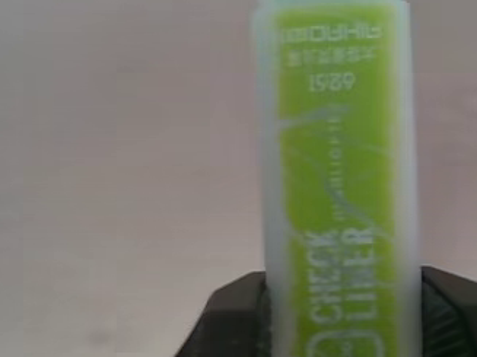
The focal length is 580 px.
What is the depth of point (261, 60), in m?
0.09
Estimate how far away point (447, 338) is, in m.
0.07
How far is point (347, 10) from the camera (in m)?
0.09
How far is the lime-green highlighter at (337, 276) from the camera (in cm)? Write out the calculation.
Actual size ≈ 2.2 cm
Endpoints: (267, 279), (417, 273)
Size in the image = √((417 - 267)² + (279 - 273)²) = 150 px
Depth = focal length · actual size / size in the image = 580 · 2.2 / 150 = 8.5 cm
